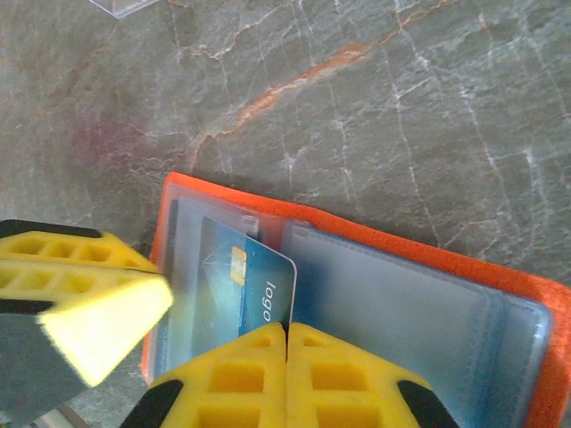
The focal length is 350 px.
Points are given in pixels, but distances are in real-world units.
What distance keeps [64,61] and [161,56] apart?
103 millimetres

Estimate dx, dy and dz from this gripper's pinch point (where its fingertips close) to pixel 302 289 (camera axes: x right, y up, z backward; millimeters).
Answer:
(4, 12, -11)

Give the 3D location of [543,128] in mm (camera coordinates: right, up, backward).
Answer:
(58, 19, -79)

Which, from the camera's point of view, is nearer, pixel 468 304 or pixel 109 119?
pixel 468 304

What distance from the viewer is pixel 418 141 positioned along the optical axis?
9.5cm

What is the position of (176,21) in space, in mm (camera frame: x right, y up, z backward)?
(-50, 84, -154)

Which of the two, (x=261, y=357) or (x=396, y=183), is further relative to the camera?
(x=396, y=183)

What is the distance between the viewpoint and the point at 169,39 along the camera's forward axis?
0.514 ft

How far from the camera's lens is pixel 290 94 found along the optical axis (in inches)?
4.68

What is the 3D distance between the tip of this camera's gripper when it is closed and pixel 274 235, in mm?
33

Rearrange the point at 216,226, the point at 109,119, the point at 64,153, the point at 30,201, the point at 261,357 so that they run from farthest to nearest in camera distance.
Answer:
the point at 30,201 > the point at 64,153 > the point at 109,119 > the point at 216,226 > the point at 261,357

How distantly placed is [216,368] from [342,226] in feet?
0.180

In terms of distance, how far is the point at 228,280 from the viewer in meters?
0.112

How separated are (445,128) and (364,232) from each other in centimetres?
3.5

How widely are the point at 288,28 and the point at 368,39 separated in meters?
0.031

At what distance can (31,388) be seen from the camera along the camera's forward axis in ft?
0.372

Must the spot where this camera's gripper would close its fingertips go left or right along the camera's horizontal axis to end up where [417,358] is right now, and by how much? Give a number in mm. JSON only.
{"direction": "right", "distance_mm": 32}

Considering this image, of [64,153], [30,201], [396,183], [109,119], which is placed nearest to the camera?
[396,183]

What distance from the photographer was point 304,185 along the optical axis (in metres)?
0.116

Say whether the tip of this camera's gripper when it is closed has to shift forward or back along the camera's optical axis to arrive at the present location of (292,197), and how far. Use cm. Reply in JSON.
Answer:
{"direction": "forward", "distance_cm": 2.5}

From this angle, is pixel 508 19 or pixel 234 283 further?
pixel 234 283

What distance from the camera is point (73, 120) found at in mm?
211

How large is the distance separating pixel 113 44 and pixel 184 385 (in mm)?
187

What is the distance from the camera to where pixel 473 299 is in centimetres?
7.9

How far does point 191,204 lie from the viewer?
13.7 centimetres

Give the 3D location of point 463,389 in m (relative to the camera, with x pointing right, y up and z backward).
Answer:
(0.040, -0.041, -0.080)

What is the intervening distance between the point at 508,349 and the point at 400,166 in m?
0.051
